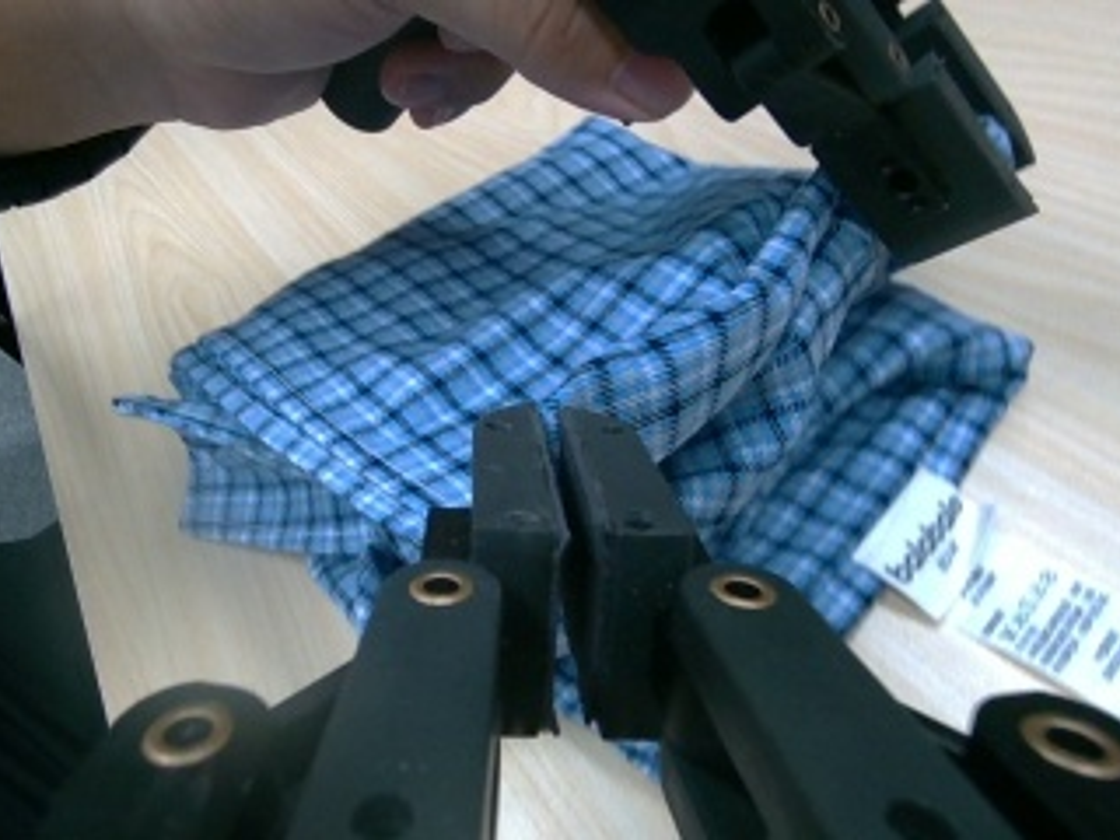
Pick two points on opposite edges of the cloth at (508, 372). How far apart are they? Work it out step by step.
Real size ≈ 20.8 cm
Edges: (173, 370), (1023, 376)
Apparent size = √((1023 - 173)² + (376 - 370)²) = 850 px
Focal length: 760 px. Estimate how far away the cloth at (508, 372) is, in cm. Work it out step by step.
Depth = focal length × real size / apparent size = 760 × 20.8 / 850 = 18.6 cm
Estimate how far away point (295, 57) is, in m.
0.15
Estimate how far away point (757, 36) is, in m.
0.11
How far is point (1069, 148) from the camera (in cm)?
23.5
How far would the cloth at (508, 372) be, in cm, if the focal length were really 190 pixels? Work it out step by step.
Depth = focal length × real size / apparent size = 190 × 20.8 / 850 = 4.6 cm
